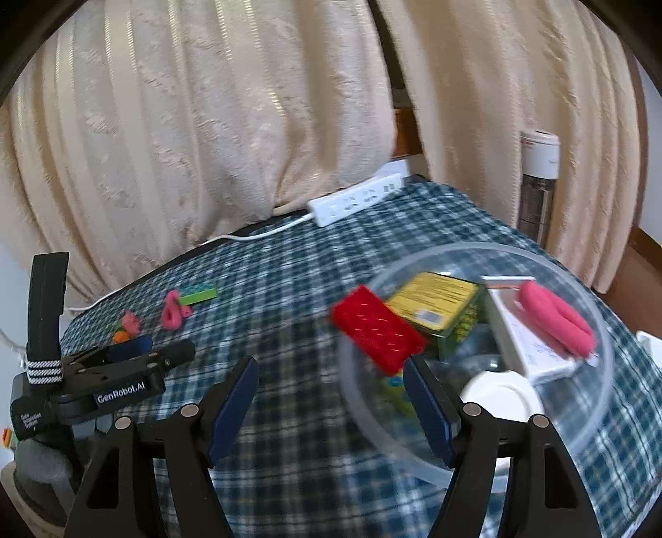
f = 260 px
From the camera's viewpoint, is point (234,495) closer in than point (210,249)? yes
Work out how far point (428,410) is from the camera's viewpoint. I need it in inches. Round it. Roughly 3 inches from the viewpoint.
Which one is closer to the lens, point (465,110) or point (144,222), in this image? It's point (465,110).
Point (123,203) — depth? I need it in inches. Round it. Maybe 16 inches.
